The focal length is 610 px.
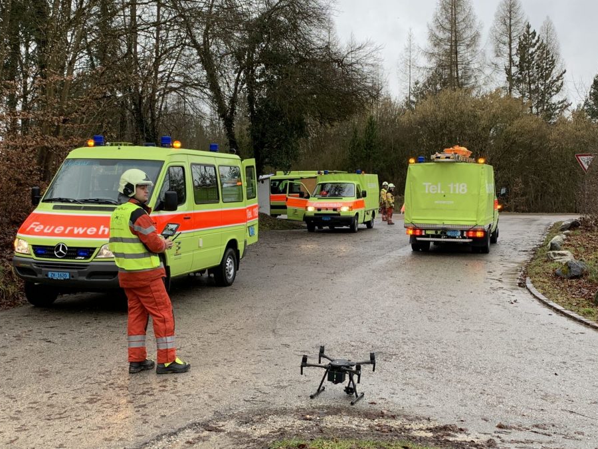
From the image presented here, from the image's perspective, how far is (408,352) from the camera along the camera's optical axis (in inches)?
269

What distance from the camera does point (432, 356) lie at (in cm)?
668

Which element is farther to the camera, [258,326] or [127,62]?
[127,62]

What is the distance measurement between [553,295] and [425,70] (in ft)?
130

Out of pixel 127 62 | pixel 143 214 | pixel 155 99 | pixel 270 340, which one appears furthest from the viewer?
pixel 155 99

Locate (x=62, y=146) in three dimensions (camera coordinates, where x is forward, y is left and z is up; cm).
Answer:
(1205, 467, 155)

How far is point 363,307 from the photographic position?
30.8ft

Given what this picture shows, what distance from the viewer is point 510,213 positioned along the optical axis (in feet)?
129

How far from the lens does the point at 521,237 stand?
21.7 m

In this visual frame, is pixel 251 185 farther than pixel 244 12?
No

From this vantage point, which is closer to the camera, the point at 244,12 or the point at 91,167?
the point at 91,167

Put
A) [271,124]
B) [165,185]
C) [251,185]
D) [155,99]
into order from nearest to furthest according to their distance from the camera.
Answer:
[165,185] < [251,185] < [155,99] < [271,124]

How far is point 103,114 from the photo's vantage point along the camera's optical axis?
56.4 ft

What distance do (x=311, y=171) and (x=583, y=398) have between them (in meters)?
25.1

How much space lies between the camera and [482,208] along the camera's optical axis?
16089 millimetres

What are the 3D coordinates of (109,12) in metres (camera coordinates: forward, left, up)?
(15.44, 4.79, 5.36)

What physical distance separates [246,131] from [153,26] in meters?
12.8

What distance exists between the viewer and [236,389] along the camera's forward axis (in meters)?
5.43

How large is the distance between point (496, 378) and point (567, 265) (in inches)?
277

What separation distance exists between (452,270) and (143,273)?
9333mm

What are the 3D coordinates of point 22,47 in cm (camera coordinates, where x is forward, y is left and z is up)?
(1875, 849, 544)

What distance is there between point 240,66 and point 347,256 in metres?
12.5

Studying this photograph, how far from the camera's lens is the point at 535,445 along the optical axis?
435 centimetres
